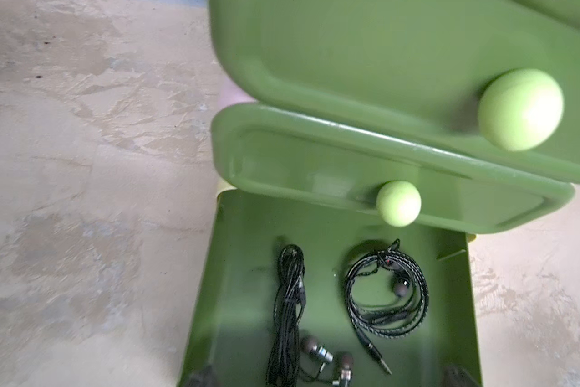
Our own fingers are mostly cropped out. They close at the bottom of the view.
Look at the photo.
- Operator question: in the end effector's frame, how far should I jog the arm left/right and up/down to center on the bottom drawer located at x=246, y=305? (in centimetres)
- 6.5 cm to the left, 7.3 cm down
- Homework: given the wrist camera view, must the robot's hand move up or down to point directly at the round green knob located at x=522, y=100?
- up
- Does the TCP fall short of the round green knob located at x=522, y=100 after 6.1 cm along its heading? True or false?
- false
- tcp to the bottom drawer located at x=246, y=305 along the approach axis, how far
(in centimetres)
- 11.0 cm
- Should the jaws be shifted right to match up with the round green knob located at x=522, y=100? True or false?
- true
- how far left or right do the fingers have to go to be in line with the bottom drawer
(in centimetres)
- 6.5 cm to the left
